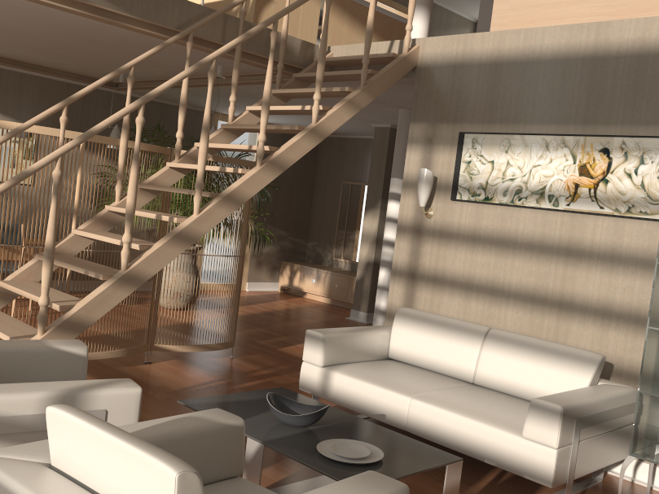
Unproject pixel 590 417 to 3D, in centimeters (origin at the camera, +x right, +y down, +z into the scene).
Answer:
(128, 84, 350)

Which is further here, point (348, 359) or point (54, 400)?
point (348, 359)

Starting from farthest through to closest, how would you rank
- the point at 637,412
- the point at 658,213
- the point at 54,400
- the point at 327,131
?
the point at 327,131, the point at 658,213, the point at 637,412, the point at 54,400

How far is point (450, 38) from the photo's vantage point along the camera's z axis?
17.1ft

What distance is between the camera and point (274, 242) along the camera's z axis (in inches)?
418

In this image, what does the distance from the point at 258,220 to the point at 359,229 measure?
145 cm

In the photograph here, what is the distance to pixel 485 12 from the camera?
30.6 feet

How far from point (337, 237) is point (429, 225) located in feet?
17.6

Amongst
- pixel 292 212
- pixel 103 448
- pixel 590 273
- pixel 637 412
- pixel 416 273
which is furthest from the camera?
pixel 292 212

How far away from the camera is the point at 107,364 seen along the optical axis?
5404mm

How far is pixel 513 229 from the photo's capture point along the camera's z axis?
4.77m

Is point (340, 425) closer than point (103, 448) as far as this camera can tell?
No

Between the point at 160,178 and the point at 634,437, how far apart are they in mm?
3414

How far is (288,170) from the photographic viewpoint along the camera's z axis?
1065cm

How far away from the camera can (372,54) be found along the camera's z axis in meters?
5.47

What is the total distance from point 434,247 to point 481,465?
1.68m

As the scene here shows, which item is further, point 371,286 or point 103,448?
point 371,286

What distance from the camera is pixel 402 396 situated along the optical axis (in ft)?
13.0

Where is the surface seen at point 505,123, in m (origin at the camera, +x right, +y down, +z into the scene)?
(1.19, -0.84, 4.85)

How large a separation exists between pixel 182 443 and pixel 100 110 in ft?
22.7

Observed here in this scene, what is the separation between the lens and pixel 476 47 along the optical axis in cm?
505

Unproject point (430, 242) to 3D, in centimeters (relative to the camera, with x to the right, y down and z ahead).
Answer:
(74, -3, 526)

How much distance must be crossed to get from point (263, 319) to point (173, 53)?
3209 millimetres
